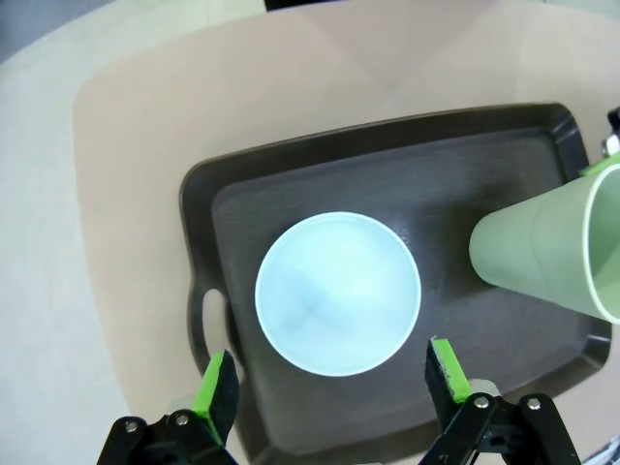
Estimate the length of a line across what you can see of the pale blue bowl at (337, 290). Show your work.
Real span ≈ 12.2 cm
Opposite edges: (338, 212), (338, 376)
Span in pixels = 376 - 212 = 164 px
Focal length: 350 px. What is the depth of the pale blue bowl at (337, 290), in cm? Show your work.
Depth = focal length · real span / span in pixels = 350 · 12.2 / 164 = 26.0 cm
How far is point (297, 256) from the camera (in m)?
0.27
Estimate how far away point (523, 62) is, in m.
0.33
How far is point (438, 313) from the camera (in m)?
0.30
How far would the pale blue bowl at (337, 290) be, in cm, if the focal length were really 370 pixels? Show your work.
Depth = focal length · real span / span in pixels = 370 · 12.2 / 164 = 27.5 cm
